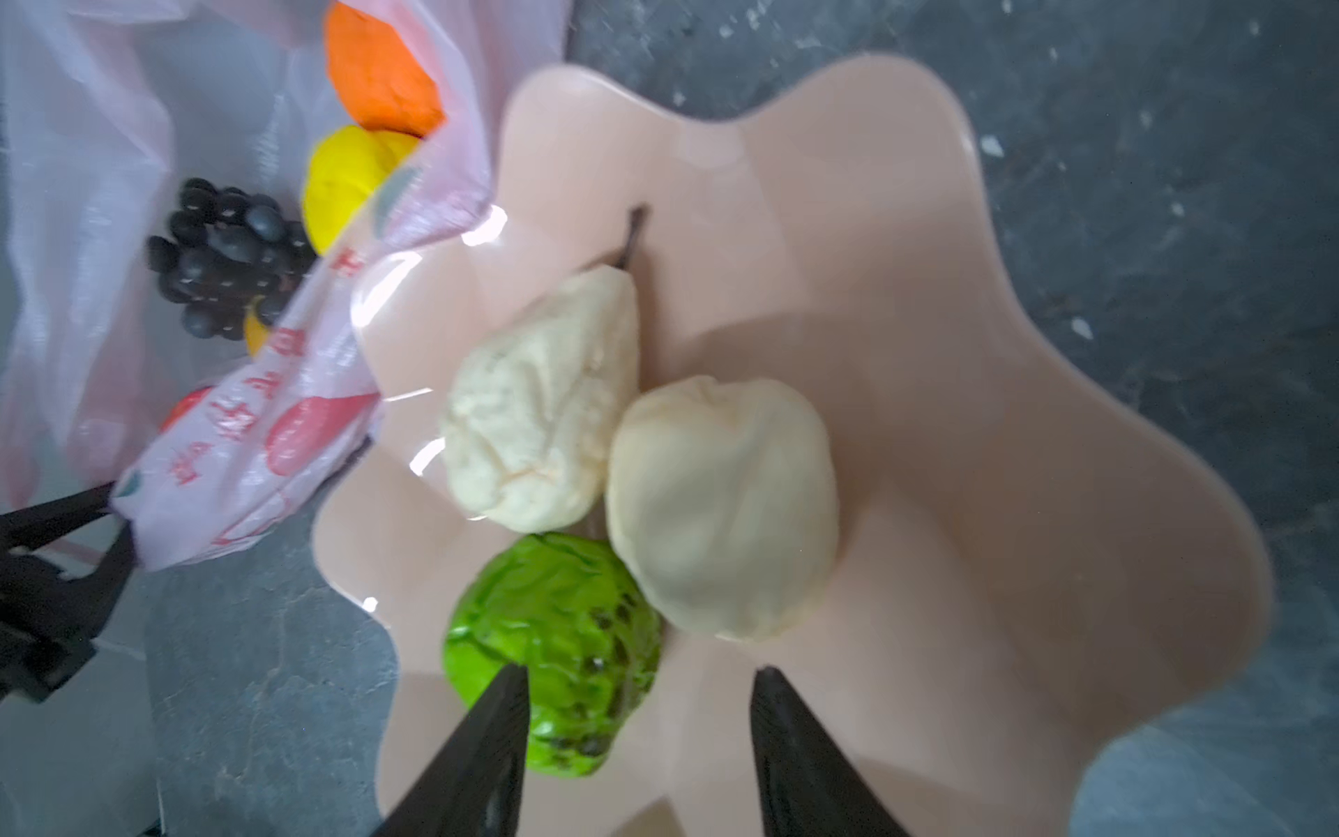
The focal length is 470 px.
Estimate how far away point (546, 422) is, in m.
0.141
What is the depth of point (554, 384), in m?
0.142
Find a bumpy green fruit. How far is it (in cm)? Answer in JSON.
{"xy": [565, 637], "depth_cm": 12.8}
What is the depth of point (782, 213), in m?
0.134
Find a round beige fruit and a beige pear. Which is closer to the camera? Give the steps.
Round beige fruit: at (724, 508), depth ≈ 11.5 cm
Beige pear: at (542, 420), depth ≈ 14.1 cm
Compare the depths: 11.5 < 14.1
Closer: round beige fruit
